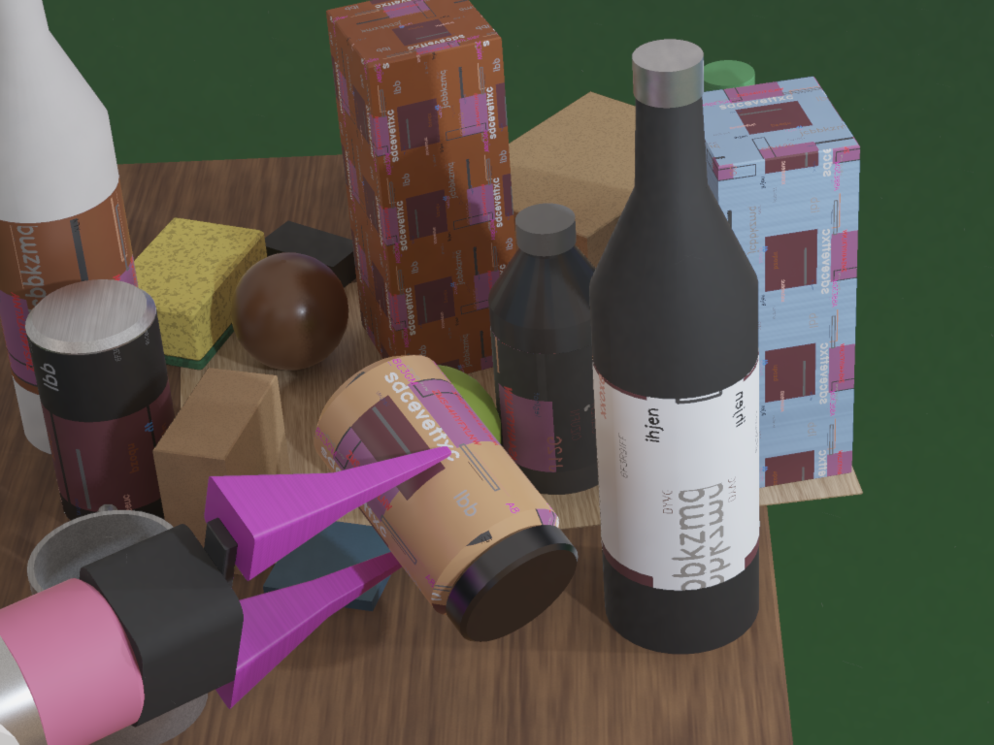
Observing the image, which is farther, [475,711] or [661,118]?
[475,711]

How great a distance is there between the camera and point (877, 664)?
2.504 metres

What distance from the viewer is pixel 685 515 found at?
3.624 ft

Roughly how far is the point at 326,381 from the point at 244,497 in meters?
0.399

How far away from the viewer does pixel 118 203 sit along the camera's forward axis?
49.73 inches

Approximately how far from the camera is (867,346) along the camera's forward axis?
2.986 m

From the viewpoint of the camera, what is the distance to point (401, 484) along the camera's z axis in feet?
3.386

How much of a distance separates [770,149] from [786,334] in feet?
0.337

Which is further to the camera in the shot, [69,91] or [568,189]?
[568,189]

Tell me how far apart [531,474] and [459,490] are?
0.238m

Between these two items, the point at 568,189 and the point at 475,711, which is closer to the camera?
the point at 475,711

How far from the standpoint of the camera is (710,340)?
1.053 meters

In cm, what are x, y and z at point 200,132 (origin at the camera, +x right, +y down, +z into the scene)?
(-44.0, -35.6, 356.0)

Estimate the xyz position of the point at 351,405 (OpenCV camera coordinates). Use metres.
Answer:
(-0.064, 0.015, 1.052)

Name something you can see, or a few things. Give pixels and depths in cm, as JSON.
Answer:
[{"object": "sponge", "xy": [196, 284], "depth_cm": 138.1}, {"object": "jar", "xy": [452, 504], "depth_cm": 102.0}]

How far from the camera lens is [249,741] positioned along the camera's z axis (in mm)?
1121

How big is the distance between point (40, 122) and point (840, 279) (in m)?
0.408

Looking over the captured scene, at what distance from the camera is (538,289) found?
1.202m
